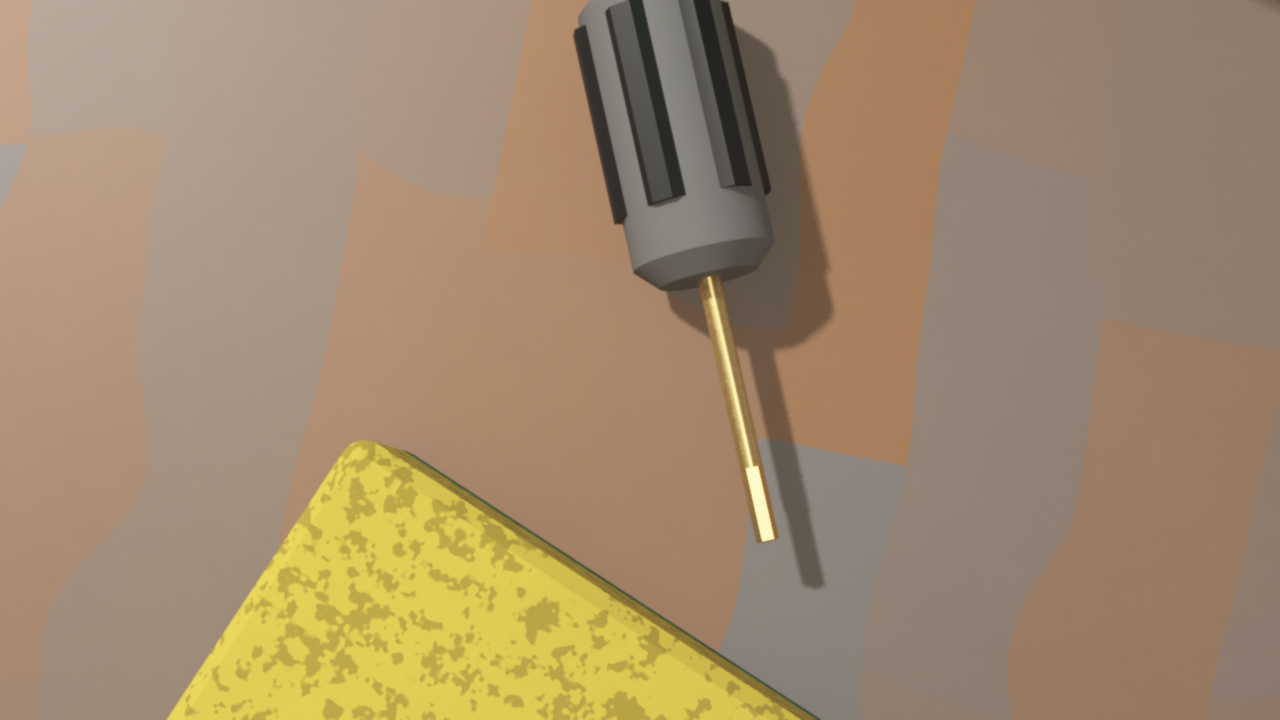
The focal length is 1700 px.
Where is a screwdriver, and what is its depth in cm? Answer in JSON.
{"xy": [684, 171], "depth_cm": 22.1}
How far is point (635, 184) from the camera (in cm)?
22.4
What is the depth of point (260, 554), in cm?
23.7
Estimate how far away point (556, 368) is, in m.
0.24
